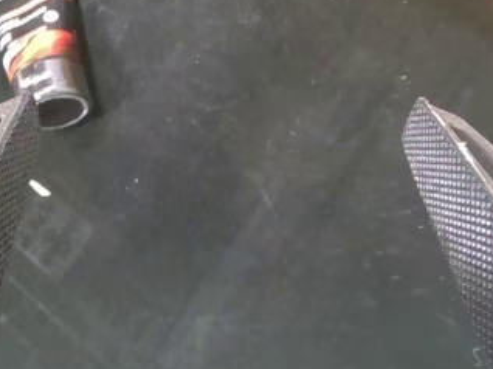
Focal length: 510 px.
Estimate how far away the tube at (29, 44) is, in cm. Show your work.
Actual size ≈ 5.7 cm
Edges: (0, 50), (84, 34)
Size in the image = √((84 − 0)² + (50 − 34)²) = 86 px
Distance = focal length × actual size ÷ size in the image = 510 × 5.7 ÷ 86 = 33.8 cm
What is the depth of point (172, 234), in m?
0.33
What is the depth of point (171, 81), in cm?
34.6
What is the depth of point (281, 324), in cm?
31.2
